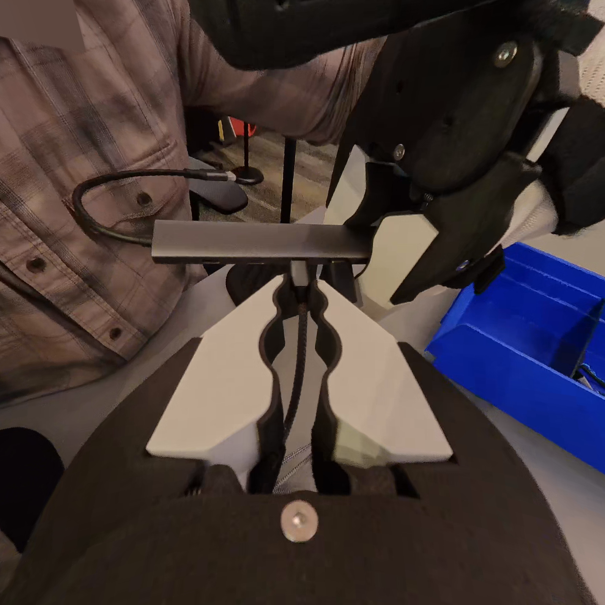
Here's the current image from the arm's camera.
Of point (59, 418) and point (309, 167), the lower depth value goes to point (59, 418).
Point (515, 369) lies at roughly 31.4 centimetres from the camera.
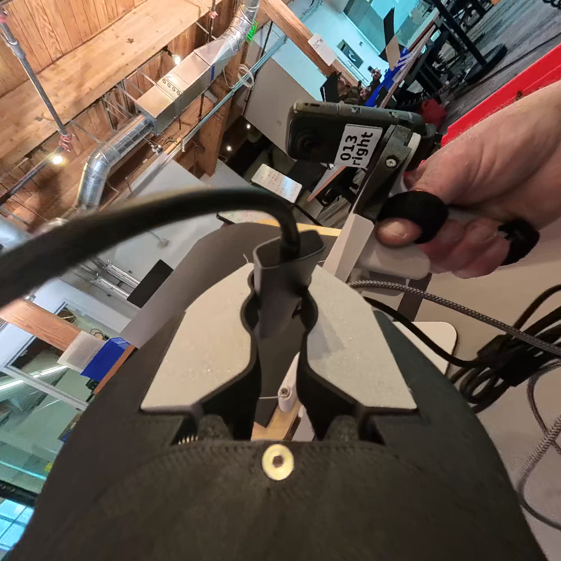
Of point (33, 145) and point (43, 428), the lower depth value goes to point (33, 145).
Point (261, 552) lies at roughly 3.8 centimetres from the camera.
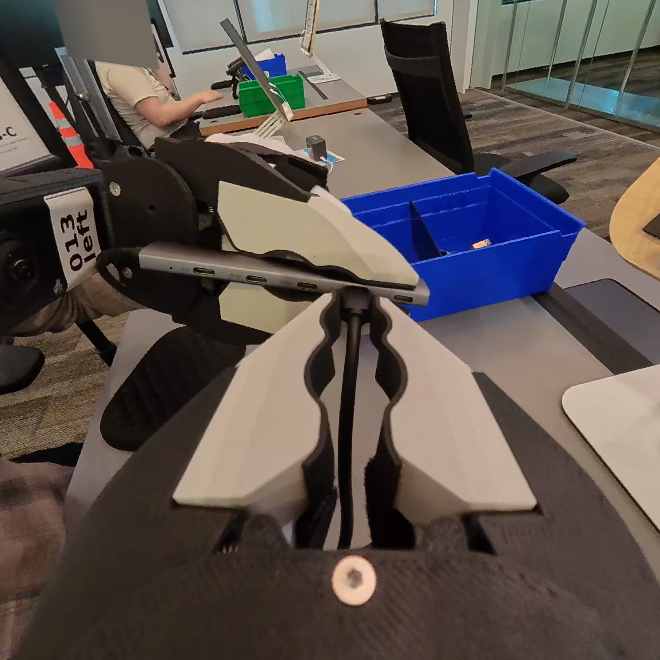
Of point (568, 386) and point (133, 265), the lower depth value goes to point (133, 265).
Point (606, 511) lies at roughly 5.9 centimetres from the camera.
